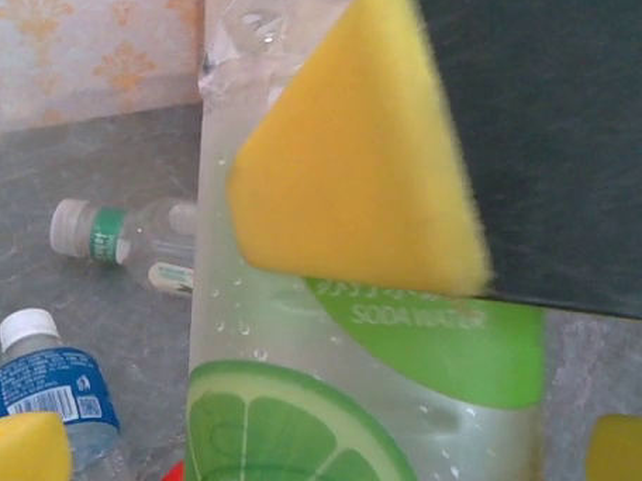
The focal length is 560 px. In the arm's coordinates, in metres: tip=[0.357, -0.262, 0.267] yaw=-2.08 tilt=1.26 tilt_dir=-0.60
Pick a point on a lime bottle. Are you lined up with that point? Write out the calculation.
Lime bottle: at (369, 360)
Going straight down, the gripper lands at: (326, 439)
Error right in the image: about -0.001 m
Error up in the image: about -0.002 m
Image right, in the arm's axes = (cos(yaw), sin(yaw)) = (cos(-2.08), sin(-2.08)) = (-0.487, -0.873)
Image up, in the arm's axes = (-sin(yaw), cos(yaw)) = (0.873, -0.487)
Move = error right * image right + error up * image up = -0.001 * (-0.487, -0.873) + (-0.002) * (0.873, -0.487) = (-0.001, 0.002) m
New position = tip + move = (0.357, -0.262) + (-0.001, 0.002) = (0.356, -0.260) m
Distance to move = sqrt((-0.001)^2 + 0.002^2) = 0.002 m
Lined up (within 0.02 m)? 0.002 < 0.02, so yes
